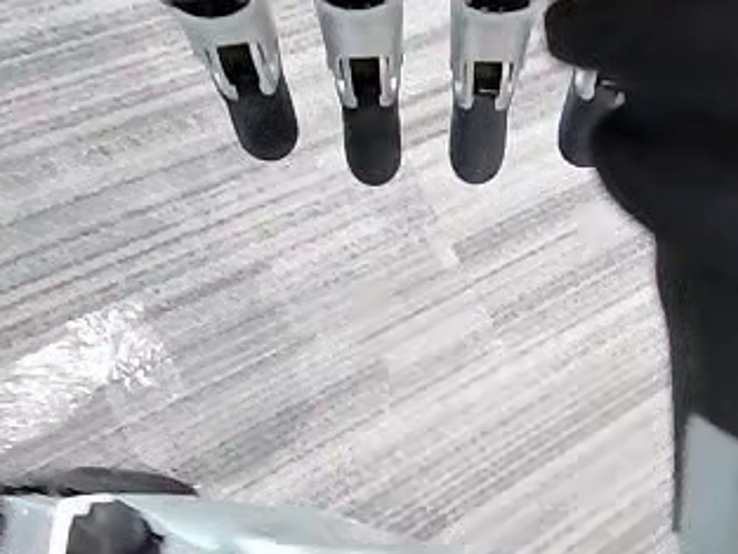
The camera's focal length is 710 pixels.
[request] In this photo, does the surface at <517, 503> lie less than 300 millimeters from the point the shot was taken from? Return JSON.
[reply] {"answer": false}
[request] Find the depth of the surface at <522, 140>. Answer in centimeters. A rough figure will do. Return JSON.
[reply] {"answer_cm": 65}
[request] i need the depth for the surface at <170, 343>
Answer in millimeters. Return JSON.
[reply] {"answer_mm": 541}
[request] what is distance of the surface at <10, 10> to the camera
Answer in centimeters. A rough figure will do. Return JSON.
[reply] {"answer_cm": 57}
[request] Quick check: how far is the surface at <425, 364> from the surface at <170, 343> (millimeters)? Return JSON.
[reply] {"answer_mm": 195}
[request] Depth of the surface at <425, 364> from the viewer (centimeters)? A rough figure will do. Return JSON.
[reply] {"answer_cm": 58}
